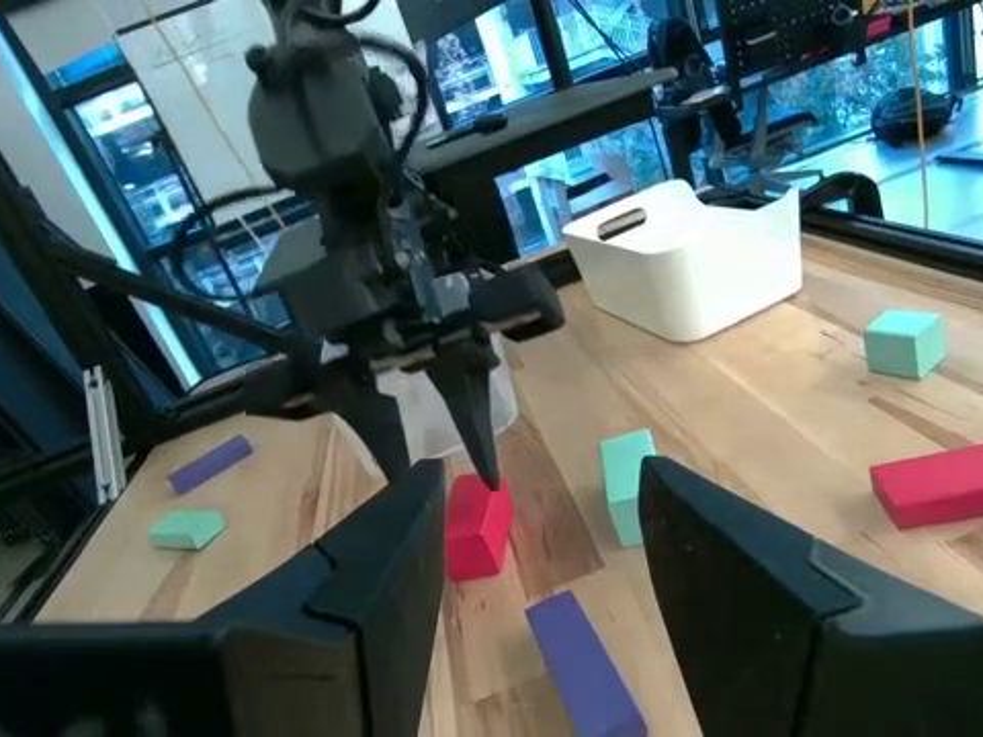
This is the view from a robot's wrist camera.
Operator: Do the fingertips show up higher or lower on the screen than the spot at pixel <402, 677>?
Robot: In the image, the fingertips appear higher than the spot at pixel <402, 677>.
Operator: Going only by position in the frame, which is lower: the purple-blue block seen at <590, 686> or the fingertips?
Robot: In the frame, the purple-blue block seen at <590, 686> appears lower than the fingertips.
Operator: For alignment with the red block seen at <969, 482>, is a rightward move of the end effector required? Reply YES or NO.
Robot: YES.
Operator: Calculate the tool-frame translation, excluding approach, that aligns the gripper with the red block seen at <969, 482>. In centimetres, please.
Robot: It's 19.9 cm right and 9.1 cm down.
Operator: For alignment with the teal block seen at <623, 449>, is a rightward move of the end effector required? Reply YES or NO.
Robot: YES.
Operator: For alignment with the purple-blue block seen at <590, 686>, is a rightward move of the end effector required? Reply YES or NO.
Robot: YES.
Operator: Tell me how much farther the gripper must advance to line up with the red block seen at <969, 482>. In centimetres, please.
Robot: That'd be 15.6 cm.
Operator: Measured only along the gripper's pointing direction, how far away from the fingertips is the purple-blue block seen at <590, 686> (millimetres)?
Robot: Approx. 105 mm.
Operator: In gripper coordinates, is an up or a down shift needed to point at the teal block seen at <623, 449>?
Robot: It's down.
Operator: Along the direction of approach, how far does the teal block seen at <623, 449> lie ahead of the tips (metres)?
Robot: Around 0.236 m to go.
